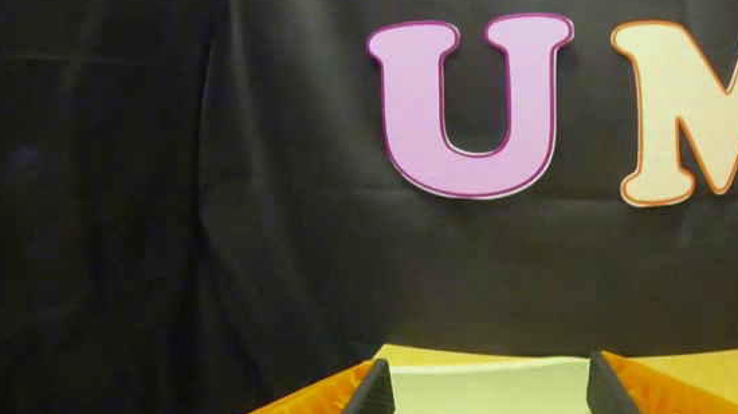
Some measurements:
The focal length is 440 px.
the surface at x=122, y=157 distance from viewpoint: 22 inches
the surface at x=391, y=223 range from camera: 27 inches
straight-line distance the surface at x=122, y=157 to the surface at x=299, y=256: 15 inches
d(the surface at x=439, y=2, the surface at x=254, y=245): 23 inches
depth to the surface at x=129, y=158: 23 inches
lens-to-surface at x=317, y=18 distance: 26 inches
